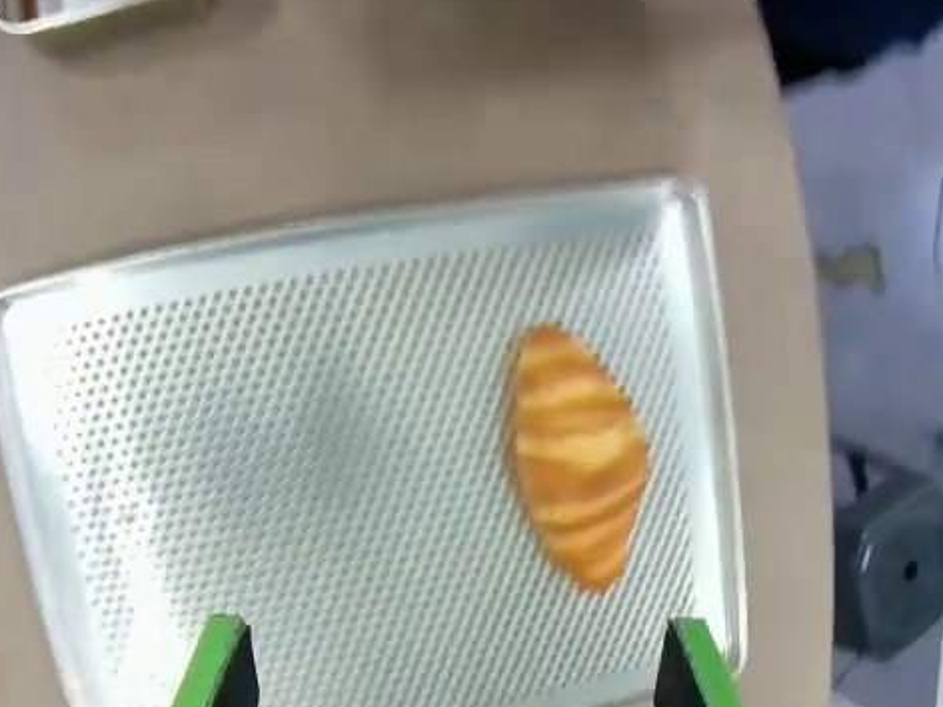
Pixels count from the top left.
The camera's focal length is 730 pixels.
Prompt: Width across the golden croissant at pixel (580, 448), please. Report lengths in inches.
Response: 2.8 inches.

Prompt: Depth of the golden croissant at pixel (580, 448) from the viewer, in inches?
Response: 13.9 inches.

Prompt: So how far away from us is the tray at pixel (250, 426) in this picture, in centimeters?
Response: 36.9 centimeters.

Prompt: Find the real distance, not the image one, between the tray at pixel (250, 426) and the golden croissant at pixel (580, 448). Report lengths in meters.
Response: 0.170 meters.

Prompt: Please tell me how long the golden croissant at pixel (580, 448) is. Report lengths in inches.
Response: 5.1 inches.

